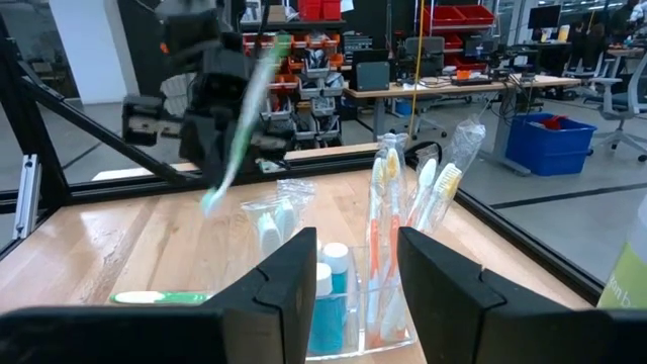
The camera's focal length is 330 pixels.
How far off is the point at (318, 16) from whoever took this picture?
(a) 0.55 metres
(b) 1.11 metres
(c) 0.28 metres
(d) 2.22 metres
d
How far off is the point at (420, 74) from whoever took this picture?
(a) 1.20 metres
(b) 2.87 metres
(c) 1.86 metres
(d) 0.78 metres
b
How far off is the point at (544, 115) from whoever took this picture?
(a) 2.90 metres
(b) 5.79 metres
a
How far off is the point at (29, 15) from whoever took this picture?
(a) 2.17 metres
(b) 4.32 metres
b
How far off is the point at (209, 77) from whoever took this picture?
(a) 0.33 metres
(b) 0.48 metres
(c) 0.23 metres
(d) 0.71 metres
a
